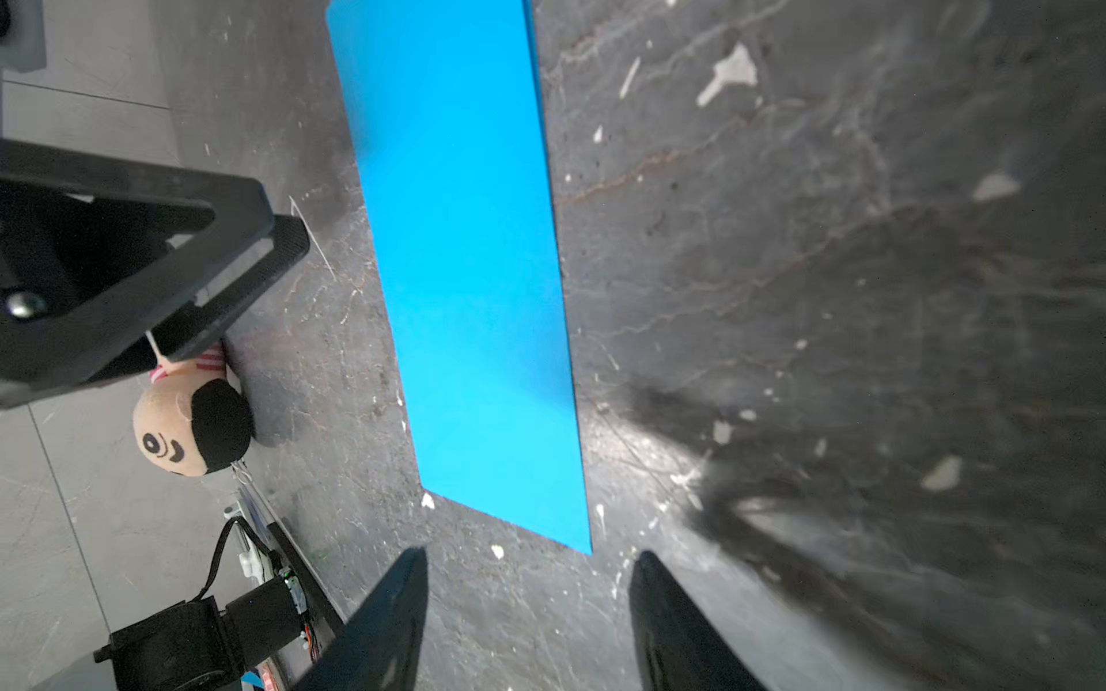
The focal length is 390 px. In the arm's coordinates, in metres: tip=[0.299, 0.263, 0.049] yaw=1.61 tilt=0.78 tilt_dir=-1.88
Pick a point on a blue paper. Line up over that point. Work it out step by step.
Blue paper: at (435, 63)
Where the gripper would land: (606, 498)
Error right in the picture ≈ -0.070 m
Error up in the picture ≈ 0.129 m
Picture right, in the arm's axes = (cos(yaw), sin(yaw)) = (cos(1.61), sin(1.61)) = (-0.039, 0.999)
Picture up, in the arm's axes = (-sin(yaw), cos(yaw)) = (-0.999, -0.039)
Move = error right · picture right + error up · picture up = -0.070 · (-0.039, 0.999) + 0.129 · (-0.999, -0.039) = (-0.126, -0.075) m
Target = tip + move = (0.299, 0.263) + (-0.126, -0.075) = (0.173, 0.188) m
Distance to move = √((-0.126)² + (-0.075)²) = 0.147 m
Lined up to begin with (within 0.02 m)? 0.147 ≥ 0.02, so no
